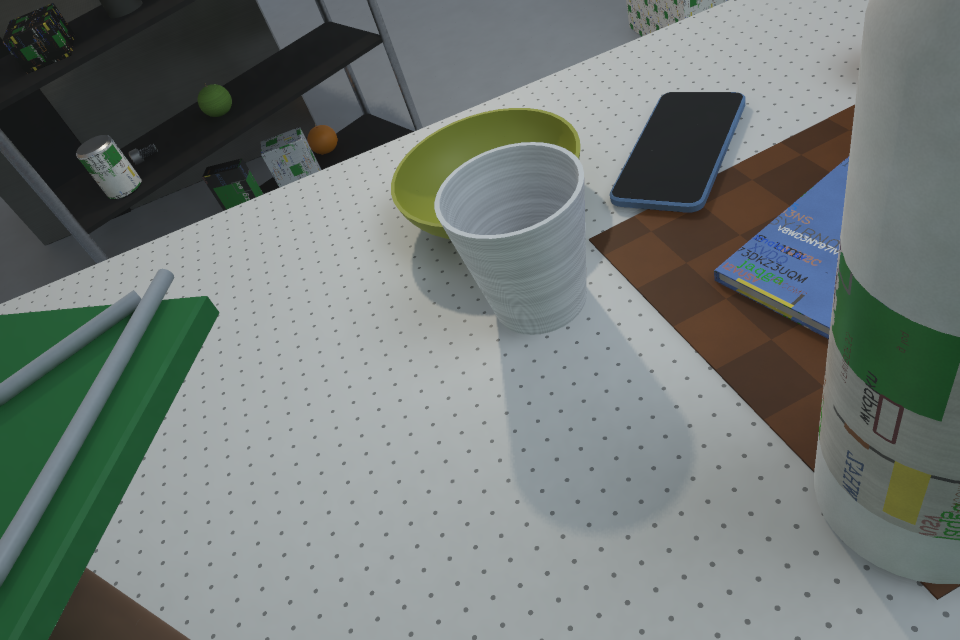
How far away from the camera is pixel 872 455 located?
27.2 centimetres

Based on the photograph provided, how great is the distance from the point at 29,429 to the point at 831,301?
1.279 ft

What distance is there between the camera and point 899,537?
294 mm

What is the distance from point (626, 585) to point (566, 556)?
0.107 feet

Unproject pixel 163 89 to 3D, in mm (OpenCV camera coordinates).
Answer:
(-803, -585, 1850)

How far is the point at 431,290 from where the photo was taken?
1.722 feet

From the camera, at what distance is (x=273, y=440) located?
0.466m

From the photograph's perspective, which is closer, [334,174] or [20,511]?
[20,511]

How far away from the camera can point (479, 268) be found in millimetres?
426

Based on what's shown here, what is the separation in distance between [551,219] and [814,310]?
158 mm

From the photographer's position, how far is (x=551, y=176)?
0.454m

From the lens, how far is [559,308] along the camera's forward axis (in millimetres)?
452

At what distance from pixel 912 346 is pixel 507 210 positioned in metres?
0.291

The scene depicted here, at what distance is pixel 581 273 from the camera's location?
44.9 centimetres

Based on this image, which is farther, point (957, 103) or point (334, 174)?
point (334, 174)

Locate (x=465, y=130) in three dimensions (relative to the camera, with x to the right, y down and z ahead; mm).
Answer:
(-12, -156, 601)
